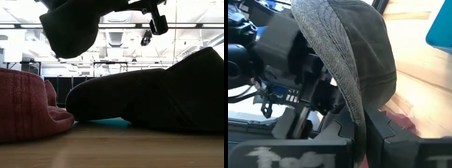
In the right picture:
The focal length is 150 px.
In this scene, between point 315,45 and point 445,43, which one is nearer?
point 315,45

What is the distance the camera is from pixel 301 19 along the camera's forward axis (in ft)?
0.270

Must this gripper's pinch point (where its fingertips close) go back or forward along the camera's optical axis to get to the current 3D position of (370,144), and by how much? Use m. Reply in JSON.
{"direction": "back", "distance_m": 0.031}

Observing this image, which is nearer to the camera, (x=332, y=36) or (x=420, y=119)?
(x=332, y=36)

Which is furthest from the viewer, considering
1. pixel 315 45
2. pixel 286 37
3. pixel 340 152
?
pixel 286 37

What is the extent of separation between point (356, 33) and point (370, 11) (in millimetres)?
34

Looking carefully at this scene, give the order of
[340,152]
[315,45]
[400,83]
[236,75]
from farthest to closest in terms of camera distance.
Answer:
[400,83]
[236,75]
[315,45]
[340,152]

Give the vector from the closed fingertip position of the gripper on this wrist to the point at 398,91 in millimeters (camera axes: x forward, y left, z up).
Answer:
(277, -137, -1)

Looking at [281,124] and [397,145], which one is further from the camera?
[281,124]

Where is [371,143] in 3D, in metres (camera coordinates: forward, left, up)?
(0.075, -0.016, -0.030)

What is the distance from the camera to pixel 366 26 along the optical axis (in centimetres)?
12.7

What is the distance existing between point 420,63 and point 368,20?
0.279 meters

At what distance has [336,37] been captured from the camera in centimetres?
8.8

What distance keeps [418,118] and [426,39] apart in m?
0.164

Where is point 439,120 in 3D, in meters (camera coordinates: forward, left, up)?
(0.282, -0.192, -0.071)

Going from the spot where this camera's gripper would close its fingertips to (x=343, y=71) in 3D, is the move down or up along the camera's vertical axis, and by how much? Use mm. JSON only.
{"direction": "up", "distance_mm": 25}

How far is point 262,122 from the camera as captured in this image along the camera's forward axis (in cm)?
54.1

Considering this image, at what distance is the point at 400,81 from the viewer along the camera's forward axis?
15.34 inches

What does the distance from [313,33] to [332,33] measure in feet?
0.042

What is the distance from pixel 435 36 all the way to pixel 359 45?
244 millimetres

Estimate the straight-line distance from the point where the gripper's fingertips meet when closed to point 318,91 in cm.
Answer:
8.2

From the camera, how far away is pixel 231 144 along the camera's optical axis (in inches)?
19.26

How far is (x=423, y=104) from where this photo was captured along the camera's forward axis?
319 mm

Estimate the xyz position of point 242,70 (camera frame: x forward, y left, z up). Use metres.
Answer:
(0.189, 0.119, 0.017)

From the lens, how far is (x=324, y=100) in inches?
7.36

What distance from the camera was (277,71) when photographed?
18.5 cm

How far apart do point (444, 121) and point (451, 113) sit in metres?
0.019
